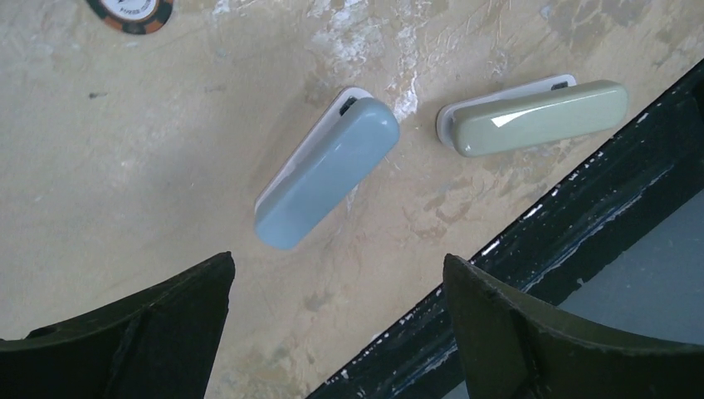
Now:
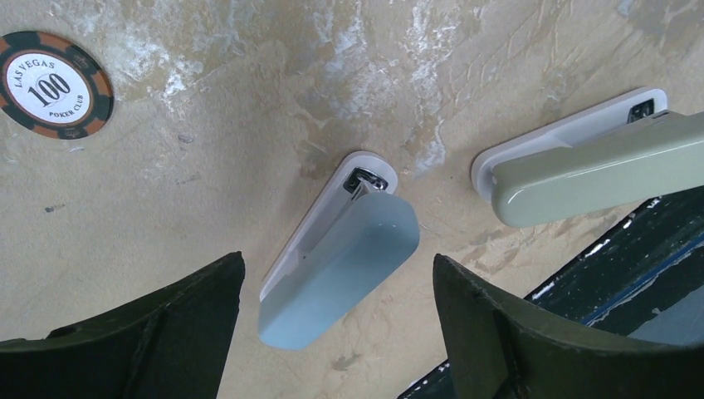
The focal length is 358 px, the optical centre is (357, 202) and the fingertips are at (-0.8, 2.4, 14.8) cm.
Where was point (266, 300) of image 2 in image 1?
[261, 204]
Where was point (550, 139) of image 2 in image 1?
[496, 97]
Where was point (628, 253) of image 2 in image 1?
[556, 220]
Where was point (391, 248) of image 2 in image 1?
[378, 136]
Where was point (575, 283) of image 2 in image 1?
[516, 244]
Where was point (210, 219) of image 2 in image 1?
[225, 129]
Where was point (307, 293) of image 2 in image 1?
[298, 187]
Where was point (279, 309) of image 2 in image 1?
[273, 202]
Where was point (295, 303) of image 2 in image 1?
[287, 196]
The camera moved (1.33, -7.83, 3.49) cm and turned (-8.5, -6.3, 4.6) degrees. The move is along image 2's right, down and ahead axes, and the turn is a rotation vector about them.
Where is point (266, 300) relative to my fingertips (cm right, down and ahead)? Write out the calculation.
Match in image 1: (261, 204)
Lens distortion: small
Corrected for the turn = (261, 204) rotated by (8.5, 6.3, -4.6) degrees = (300, 157)
Shift in y = 157 - 300 = -143 px
Pixels from centre = 157 - 202 = -45 px
Depth = (focal length * move down - pixels from centre * move ahead) / shift = (358 * (-7.83) - (-45) * 3.49) / (-143) = (-2803.14 - (-157.05)) / (-143) = -2646.09 / (-143) = 18.5 cm
Right of the camera = (x - centre x) * depth / focal length = (266 - 357) * 18.5 / 358 = -4.7 cm
Down from the camera = (y - centre y) * depth / focal length = (300 - 202) * 18.5 / 358 = 5.1 cm
From the fingertips = (right, down, depth) - fingertips = (-4.7, 5.1, 18.5) - (-0.8, 2.4, 14.8) = (-3.9, 2.7, 3.7) cm
Between the fingers? no
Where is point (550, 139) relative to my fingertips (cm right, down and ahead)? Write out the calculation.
Match in image 1: (496, 97)
Lens distortion: small
Corrected for the turn = (496, 97) rotated by (8.5, 6.3, -4.6) degrees = (542, 15)
Shift in y = 15 - 139 = -124 px
Pixels from centre = 15 - 202 = -187 px
Depth = (focal length * move down - pixels from centre * move ahead) / shift = (358 * (-7.83) - (-187) * 3.49) / (-124) = (-2803.14 - (-652.63)) / (-124) = -2150.51 / (-124) = 17.3 cm
Right of the camera = (x - centre x) * depth / focal length = (550 - 357) * 17.3 / 358 = 9.3 cm
Down from the camera = (y - centre y) * depth / focal length = (139 - 202) * 17.3 / 358 = -3.0 cm
From the fingertips = (right, down, depth) - fingertips = (9.3, -3.0, 17.3) - (-0.8, 2.4, 14.8) = (10.1, -5.4, 2.5) cm
Between the fingers? no
